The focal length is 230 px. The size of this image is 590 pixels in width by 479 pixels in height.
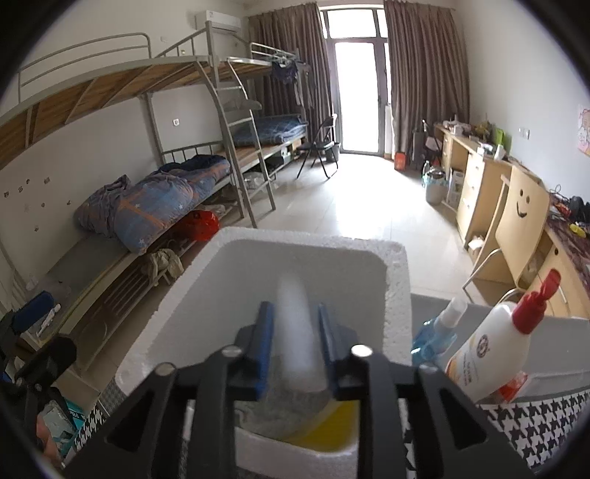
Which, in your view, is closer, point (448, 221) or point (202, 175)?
point (202, 175)

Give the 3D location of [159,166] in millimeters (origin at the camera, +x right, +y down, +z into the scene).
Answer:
(-1482, -919, 2014)

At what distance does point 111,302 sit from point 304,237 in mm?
1665

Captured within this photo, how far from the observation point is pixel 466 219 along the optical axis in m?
1.400

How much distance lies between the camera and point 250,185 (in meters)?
2.023

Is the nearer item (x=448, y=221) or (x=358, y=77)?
(x=448, y=221)

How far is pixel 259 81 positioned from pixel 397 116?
2.272 metres

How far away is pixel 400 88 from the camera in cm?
231.8

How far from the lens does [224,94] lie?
2467 mm

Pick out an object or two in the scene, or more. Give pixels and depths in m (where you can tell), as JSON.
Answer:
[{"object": "grey cloth", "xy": [266, 409]}, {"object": "blue spray bottle", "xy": [435, 339], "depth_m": 0.177}, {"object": "white foam box", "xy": [398, 295], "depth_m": 0.133}, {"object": "blurred white soft roll", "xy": [297, 324]}]

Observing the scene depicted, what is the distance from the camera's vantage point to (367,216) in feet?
6.262

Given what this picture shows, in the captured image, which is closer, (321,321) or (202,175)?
(321,321)

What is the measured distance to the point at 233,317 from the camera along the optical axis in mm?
204

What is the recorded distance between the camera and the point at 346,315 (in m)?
0.198

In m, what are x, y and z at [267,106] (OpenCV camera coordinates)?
(-0.463, -2.411, 3.190)

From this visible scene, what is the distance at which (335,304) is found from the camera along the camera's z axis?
198mm

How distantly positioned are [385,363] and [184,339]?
146mm

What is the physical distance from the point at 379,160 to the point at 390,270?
3.451 meters
